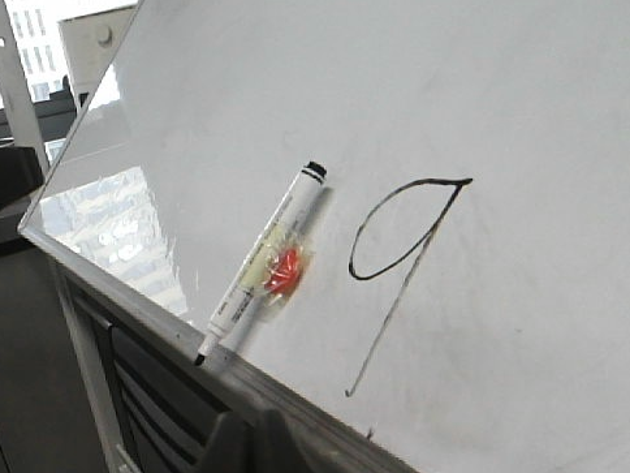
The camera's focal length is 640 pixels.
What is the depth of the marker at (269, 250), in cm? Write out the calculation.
Physical size ≈ 14.5 cm
Endpoints: (200, 364), (321, 166)
Apparent size = sqrt((321 - 200)^2 + (364 - 166)^2) = 232 px
Depth = focal length * physical size / apparent size = 640 * 14.5 / 232 = 40.0 cm
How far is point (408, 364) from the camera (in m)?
0.293
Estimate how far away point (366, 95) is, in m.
0.404
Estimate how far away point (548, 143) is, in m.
0.289
